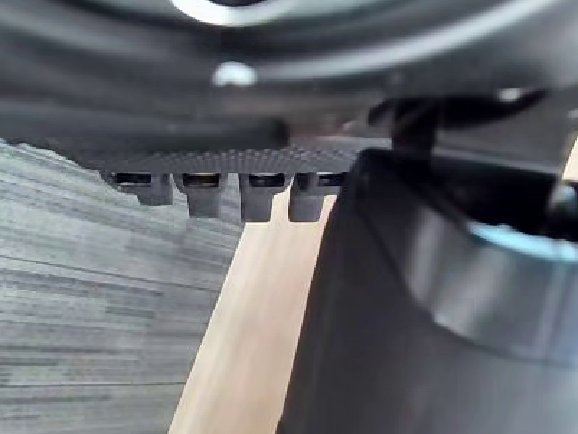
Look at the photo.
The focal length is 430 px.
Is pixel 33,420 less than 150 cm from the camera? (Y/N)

Y

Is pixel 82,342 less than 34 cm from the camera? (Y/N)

N

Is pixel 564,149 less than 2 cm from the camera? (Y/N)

N

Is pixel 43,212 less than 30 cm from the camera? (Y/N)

N

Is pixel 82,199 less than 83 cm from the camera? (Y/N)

Y

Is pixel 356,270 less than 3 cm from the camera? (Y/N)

N

